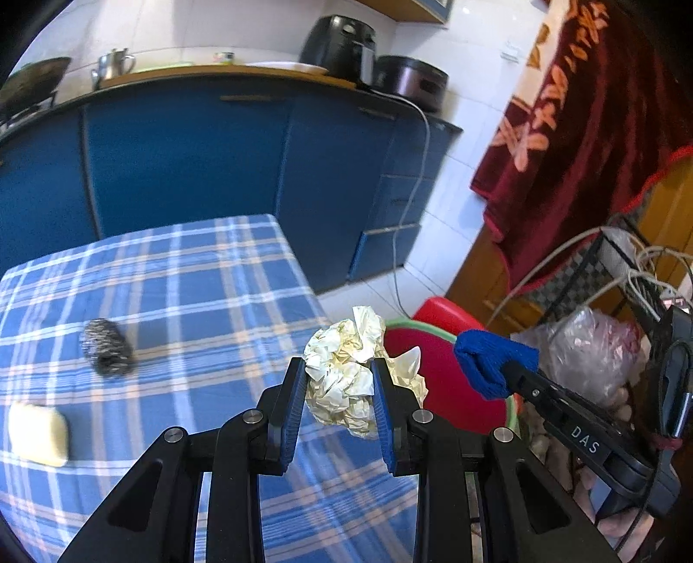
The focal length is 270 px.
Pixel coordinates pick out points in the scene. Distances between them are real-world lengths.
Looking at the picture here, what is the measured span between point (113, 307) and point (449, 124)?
1.15 m

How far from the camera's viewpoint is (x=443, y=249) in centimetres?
120.7

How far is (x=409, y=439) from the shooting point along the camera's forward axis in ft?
0.23

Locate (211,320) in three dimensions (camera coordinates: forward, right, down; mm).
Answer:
(246, -129, 24)

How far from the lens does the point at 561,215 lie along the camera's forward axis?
598mm

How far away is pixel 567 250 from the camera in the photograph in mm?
636

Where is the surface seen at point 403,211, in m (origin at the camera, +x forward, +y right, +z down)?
(1.092, 0.270, -0.367)

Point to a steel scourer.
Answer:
[106, 346]

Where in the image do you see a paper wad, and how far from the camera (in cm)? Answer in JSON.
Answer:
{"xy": [342, 372], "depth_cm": 11.4}

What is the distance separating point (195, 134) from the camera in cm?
41.8

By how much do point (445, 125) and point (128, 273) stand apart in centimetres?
109.4

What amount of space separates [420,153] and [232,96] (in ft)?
2.45

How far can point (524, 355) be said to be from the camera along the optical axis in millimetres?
168

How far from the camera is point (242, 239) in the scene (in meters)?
0.35

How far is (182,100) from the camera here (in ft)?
1.13

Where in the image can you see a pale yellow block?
(37, 433)

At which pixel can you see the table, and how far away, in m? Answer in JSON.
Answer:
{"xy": [208, 277], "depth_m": 0.287}

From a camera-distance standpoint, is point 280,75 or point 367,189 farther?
point 367,189

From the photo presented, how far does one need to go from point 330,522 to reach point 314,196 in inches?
30.06

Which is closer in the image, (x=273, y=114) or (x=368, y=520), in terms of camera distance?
(x=368, y=520)

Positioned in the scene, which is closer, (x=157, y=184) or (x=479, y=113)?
(x=157, y=184)
